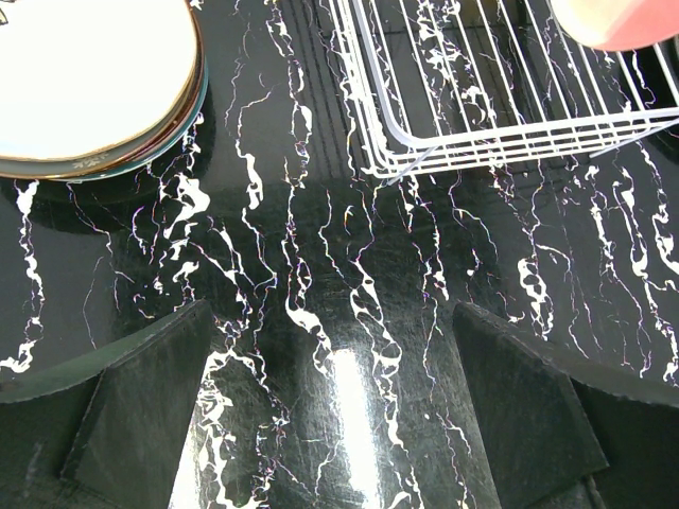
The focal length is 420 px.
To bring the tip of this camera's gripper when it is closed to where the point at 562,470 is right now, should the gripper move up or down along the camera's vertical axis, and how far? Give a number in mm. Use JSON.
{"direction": "down", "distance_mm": 22}

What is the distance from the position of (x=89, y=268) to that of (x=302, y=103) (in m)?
0.234

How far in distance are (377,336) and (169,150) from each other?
0.786 ft

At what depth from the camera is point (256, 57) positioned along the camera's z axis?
0.394 m

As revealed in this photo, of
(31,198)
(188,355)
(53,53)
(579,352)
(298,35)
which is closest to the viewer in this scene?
(188,355)

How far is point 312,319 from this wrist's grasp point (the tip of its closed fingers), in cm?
19.6

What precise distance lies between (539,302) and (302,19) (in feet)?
1.190

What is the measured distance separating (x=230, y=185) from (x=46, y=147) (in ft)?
0.437

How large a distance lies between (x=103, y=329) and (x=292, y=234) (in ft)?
0.535

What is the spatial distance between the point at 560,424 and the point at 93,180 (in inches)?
14.48

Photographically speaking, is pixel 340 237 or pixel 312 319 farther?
pixel 340 237

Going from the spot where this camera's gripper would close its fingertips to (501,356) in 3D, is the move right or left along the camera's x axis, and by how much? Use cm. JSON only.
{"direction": "right", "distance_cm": 4.5}

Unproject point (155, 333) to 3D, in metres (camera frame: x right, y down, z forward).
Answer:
(-0.048, 0.020, 0.107)

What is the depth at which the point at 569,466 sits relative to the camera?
0.255 feet

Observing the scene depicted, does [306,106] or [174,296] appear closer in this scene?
[174,296]

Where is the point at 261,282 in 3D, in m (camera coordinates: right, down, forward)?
(-0.066, 0.020, 0.342)

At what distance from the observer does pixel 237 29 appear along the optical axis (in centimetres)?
39.8

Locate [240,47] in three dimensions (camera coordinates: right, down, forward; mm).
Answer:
(-97, -203, 394)

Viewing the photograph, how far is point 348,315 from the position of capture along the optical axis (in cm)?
34.8

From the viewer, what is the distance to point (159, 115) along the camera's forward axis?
29.0cm

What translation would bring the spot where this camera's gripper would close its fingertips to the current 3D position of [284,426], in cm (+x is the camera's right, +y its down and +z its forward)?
(-4.1, 11.0, 16.8)

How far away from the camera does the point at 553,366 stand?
3.41 inches

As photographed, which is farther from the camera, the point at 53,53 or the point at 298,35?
the point at 298,35

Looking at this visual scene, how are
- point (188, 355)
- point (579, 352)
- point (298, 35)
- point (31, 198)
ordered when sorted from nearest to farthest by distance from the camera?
point (188, 355) < point (31, 198) < point (579, 352) < point (298, 35)

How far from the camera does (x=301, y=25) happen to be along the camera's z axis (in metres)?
0.413

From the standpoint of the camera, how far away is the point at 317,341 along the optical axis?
13.32 inches

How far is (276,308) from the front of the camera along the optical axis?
33.9cm
